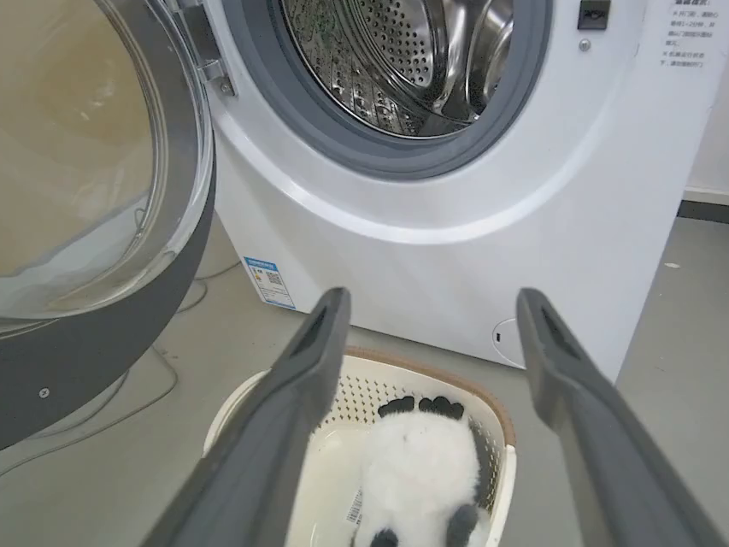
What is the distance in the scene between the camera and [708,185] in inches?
28.99

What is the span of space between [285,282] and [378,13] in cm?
49.0

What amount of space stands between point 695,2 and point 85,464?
883mm

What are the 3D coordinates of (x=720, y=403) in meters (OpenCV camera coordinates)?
(0.491, 0.181, 0.510)

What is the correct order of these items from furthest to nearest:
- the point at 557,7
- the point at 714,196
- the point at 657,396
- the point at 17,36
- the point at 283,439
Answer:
the point at 714,196 → the point at 657,396 → the point at 17,36 → the point at 557,7 → the point at 283,439

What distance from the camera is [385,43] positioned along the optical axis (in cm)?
75.3

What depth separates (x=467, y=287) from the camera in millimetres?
527

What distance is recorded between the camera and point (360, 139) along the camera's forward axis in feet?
1.723

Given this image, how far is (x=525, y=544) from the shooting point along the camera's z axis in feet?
1.475

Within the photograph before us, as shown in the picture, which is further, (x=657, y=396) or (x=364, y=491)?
(x=657, y=396)

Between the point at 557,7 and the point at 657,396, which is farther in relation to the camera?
the point at 657,396

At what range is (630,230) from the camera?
373 mm

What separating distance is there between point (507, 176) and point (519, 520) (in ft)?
1.300

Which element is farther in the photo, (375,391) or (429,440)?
(375,391)

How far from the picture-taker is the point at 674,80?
0.282 meters

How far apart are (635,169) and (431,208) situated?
0.223m

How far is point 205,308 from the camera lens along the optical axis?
884 mm

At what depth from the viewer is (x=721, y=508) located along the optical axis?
1.389ft

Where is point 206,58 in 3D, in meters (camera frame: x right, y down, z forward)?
(-0.179, -0.247, 0.507)

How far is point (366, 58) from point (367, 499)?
69.6cm

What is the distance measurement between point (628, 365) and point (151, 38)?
2.403ft

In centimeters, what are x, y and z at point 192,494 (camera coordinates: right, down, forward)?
(-2.5, 3.3, 6.5)

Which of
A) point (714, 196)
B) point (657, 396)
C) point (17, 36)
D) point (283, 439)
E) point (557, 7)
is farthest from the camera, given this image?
point (714, 196)
